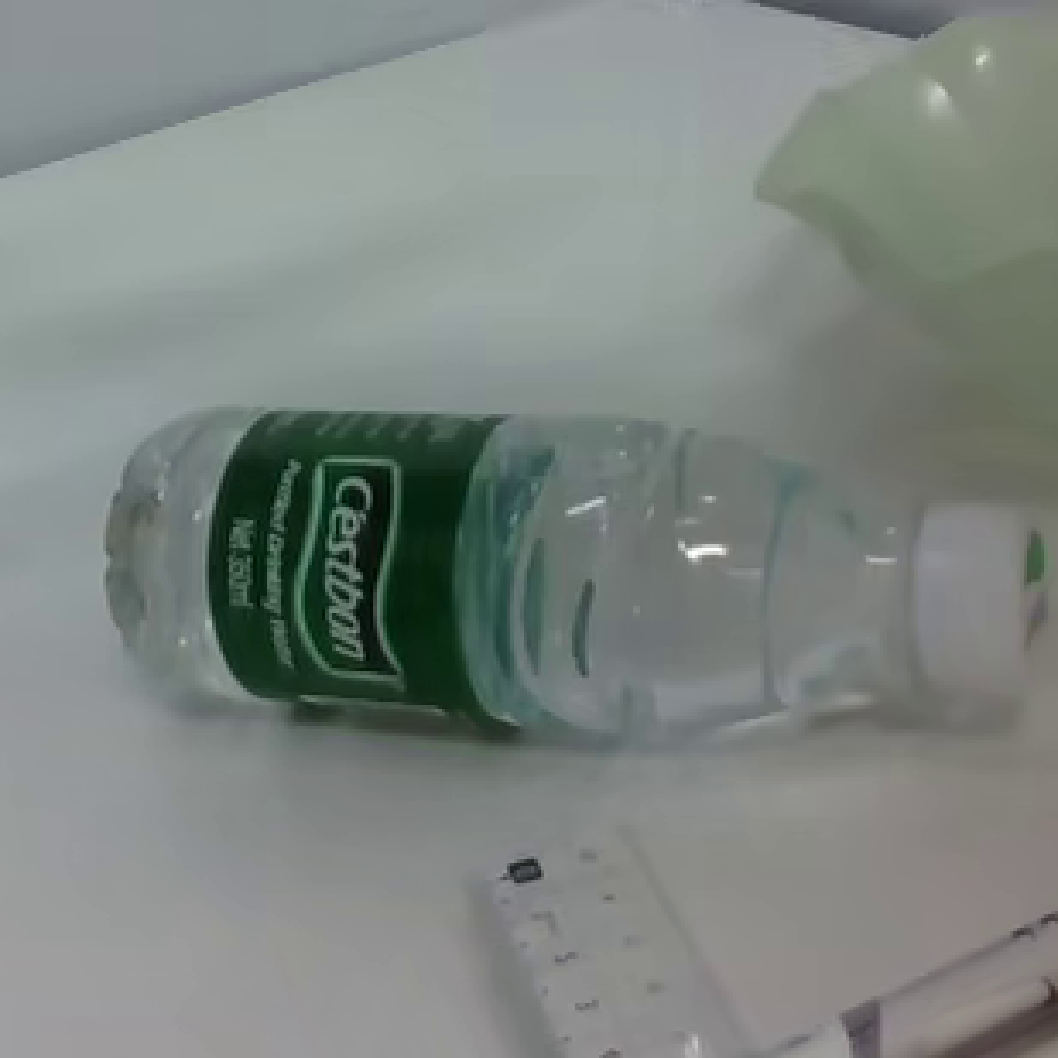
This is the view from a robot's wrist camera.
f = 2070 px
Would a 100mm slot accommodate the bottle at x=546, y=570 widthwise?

Yes.

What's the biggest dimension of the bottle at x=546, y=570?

180mm.

